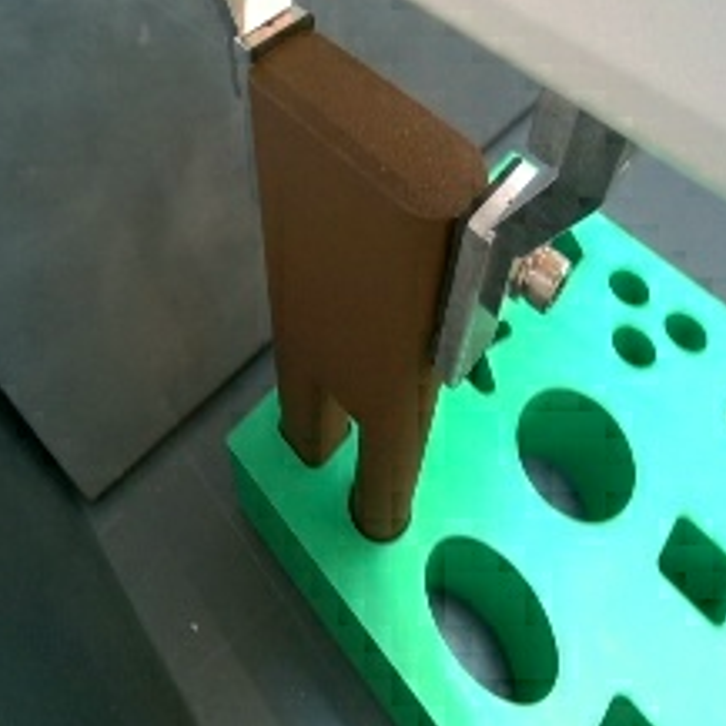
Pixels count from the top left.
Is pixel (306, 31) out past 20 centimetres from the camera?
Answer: No.
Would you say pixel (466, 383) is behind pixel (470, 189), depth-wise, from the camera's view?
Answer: Yes.
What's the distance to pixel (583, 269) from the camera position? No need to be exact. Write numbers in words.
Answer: Twenty-nine centimetres.
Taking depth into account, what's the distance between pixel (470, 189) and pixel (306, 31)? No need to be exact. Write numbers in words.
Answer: Six centimetres.
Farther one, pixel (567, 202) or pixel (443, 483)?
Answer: Pixel (443, 483).
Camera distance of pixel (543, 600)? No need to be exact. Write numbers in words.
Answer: Twenty-one centimetres.
